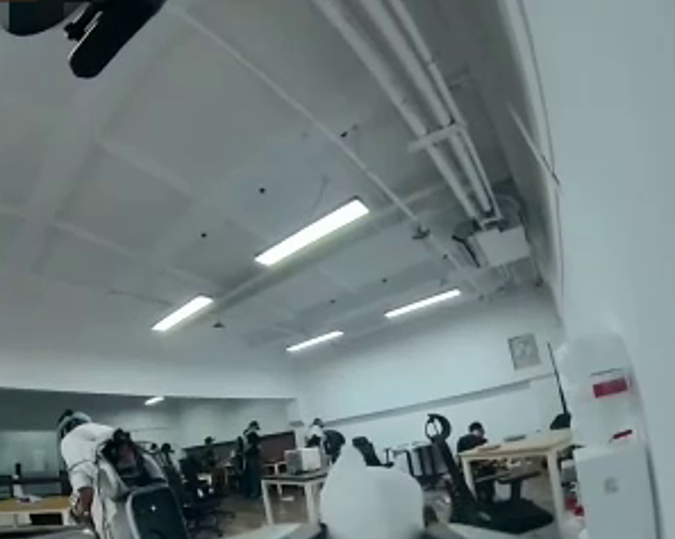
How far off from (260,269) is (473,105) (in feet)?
11.240

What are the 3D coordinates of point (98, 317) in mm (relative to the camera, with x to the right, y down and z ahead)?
(-3757, 578, 4880)

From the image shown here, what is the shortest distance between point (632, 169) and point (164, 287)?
17.900 ft

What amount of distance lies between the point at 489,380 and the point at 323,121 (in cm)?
437.0

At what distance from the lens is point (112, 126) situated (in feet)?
8.902

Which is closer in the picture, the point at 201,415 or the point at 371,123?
the point at 371,123

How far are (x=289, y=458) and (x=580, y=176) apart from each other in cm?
399.8

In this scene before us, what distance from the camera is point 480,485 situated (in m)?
1.970

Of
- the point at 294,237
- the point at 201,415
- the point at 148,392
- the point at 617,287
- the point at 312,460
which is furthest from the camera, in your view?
the point at 201,415

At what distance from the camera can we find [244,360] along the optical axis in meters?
6.007

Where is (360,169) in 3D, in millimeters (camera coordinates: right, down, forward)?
(222, -1031, 3575)

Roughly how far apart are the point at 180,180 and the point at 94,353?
323.0cm

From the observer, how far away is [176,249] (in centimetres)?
428.3

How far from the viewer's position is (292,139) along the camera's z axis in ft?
10.401

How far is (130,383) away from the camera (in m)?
4.806

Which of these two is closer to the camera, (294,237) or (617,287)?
(617,287)

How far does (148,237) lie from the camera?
4003 mm

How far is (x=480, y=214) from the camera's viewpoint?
3184 mm

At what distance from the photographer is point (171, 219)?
3.822 m

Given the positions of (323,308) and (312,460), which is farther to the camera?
(323,308)

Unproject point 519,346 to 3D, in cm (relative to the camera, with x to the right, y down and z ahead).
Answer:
(288.7, 113.4, 487.5)

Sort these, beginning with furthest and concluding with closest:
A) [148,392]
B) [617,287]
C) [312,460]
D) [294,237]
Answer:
[148,392] → [312,460] → [294,237] → [617,287]

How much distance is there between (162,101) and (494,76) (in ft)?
8.006
